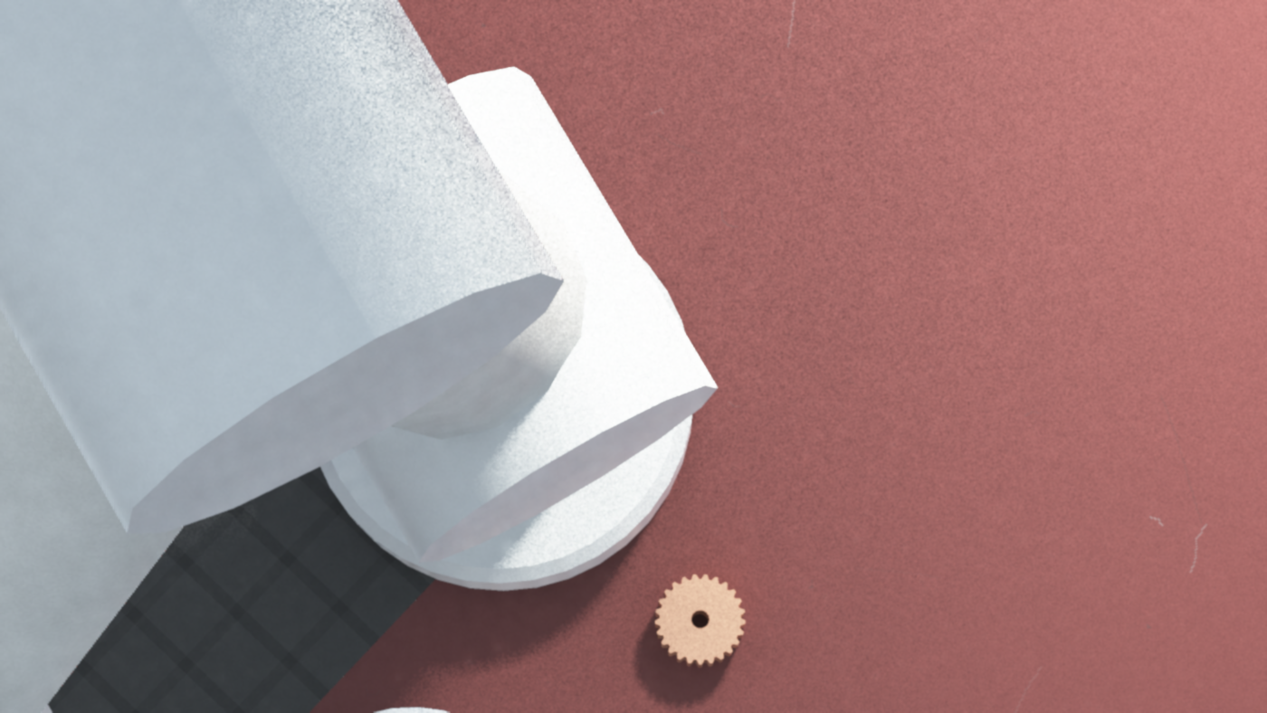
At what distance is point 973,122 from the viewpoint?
1041 millimetres

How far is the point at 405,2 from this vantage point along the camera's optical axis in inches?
41.26

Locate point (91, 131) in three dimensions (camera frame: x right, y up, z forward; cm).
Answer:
(-9.3, 3.9, 55.4)

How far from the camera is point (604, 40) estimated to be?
1.05 m

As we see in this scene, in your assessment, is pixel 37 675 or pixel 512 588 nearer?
pixel 37 675

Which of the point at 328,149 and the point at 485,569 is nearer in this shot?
the point at 328,149

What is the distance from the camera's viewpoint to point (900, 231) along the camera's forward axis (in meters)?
1.03

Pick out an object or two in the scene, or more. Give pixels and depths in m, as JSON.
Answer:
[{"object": "gear", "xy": [704, 603], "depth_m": 1.001}]

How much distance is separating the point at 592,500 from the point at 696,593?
0.05 m

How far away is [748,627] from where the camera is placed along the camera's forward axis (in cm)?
101.6

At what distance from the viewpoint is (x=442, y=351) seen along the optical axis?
592 mm

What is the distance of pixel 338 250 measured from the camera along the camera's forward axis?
1.804 ft

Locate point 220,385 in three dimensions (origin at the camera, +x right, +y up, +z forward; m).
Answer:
(-0.070, -0.005, 0.548)

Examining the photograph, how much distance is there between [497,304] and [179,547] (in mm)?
463

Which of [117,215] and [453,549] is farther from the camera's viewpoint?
[453,549]

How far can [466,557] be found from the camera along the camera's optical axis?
984 millimetres

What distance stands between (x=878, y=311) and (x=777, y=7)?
4.13 inches

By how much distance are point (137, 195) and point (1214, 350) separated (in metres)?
0.55
